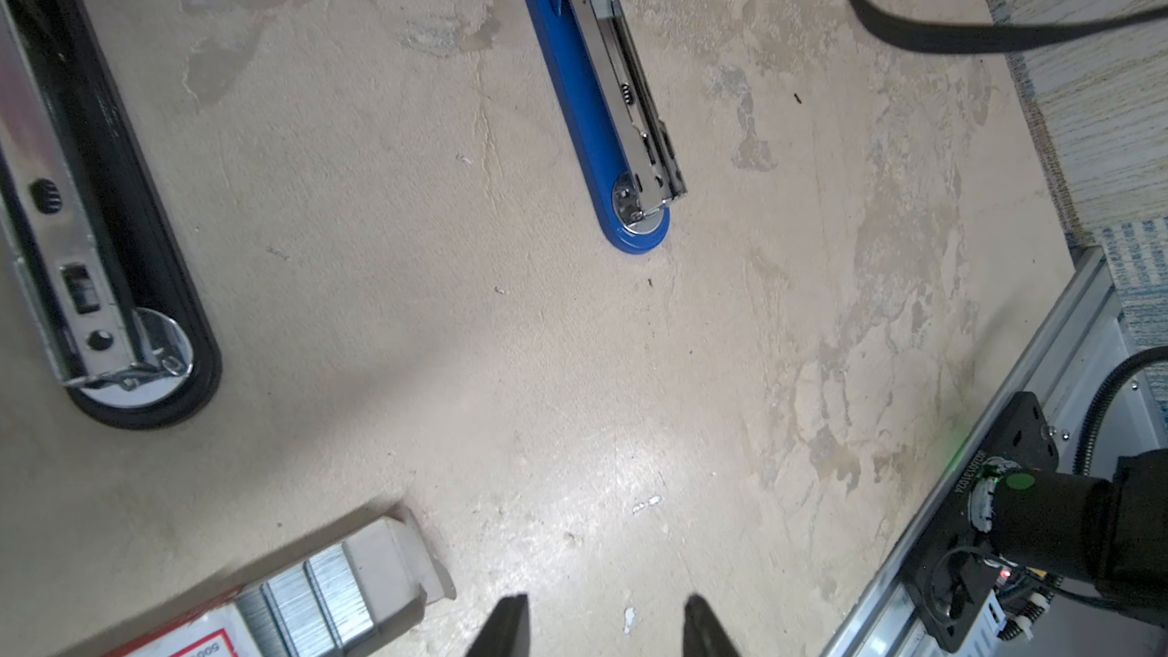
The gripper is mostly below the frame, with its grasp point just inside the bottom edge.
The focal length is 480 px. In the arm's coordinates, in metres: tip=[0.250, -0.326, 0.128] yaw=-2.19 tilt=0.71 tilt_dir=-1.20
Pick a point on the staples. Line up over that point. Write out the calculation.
Staples: pixel (315, 602)
Where the gripper would land: (479, 513)
Gap right in the image ≈ -0.057 m
Gap up in the image ≈ -0.023 m
Image right, in the arm's axes = (cos(yaw), sin(yaw)) = (cos(-2.19), sin(-2.19)) = (-0.580, -0.814)
Image up, in the arm's axes = (-sin(yaw), cos(yaw)) = (0.814, -0.580)
Move = gap right × image right + gap up × image up = -0.057 × (-0.580, -0.814) + (-0.023) × (0.814, -0.580) = (0.014, 0.060) m
New position = tip + move = (0.250, -0.326) + (0.014, 0.060) = (0.264, -0.266) m
Distance to move = √(0.014² + 0.060²) = 0.062 m
Lined up already (within 0.02 m)? 0.062 ≥ 0.02, so no
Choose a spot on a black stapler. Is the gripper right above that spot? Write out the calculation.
Black stapler: pixel (80, 197)
Where the gripper would land: (479, 513)
Gap right in the image ≈ -0.114 m
Gap up in the image ≈ 0.092 m
Image right, in the arm's axes = (cos(yaw), sin(yaw)) = (cos(-2.19), sin(-2.19)) = (-0.580, -0.814)
Image up, in the arm's axes = (-sin(yaw), cos(yaw)) = (0.814, -0.580)
Move = gap right × image right + gap up × image up = -0.114 × (-0.580, -0.814) + 0.092 × (0.814, -0.580) = (0.141, 0.039) m
New position = tip + move = (0.250, -0.326) + (0.141, 0.039) = (0.391, -0.287) m
Distance to move = √(0.141² + 0.039²) = 0.146 m
Lined up (within 0.02 m)? 0.146 ≥ 0.02, so no
